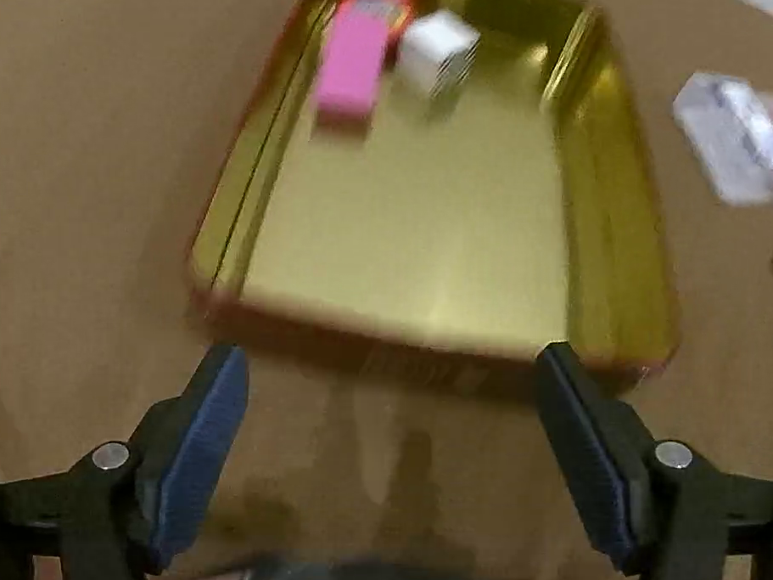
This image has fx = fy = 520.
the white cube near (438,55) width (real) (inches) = 1.7
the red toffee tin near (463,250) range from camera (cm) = 24.1
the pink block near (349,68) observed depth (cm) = 27.0
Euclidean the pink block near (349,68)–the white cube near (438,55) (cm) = 4.8
